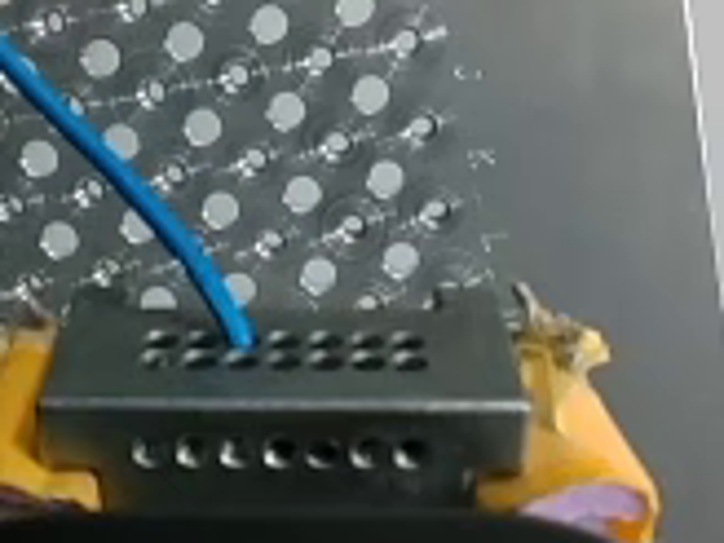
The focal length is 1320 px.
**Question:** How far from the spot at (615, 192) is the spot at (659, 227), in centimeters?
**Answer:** 1.4 centimeters

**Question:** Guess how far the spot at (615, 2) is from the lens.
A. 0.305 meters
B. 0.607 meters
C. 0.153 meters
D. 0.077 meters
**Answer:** A.

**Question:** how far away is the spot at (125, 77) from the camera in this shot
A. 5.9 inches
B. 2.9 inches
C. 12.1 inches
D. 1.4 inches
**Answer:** C.

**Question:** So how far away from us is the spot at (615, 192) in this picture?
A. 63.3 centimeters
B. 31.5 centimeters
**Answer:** B.

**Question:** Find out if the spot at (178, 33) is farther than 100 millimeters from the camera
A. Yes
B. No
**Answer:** A.

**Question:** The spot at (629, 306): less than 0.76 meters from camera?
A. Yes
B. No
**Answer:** A.

